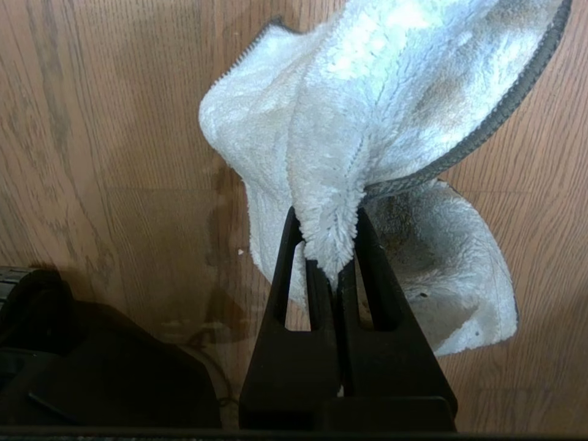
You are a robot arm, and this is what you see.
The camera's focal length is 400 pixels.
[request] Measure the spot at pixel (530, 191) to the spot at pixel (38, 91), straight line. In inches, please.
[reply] Approx. 23.3 in.
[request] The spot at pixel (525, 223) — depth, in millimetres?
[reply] Approx. 516 mm.
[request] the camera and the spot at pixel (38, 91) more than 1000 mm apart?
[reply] No.
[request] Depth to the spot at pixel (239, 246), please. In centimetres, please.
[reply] Approx. 50.9 cm.
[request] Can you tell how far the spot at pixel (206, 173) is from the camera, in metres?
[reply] Approx. 0.468 m.
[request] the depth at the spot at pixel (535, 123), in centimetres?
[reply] Approx. 45.8 cm.
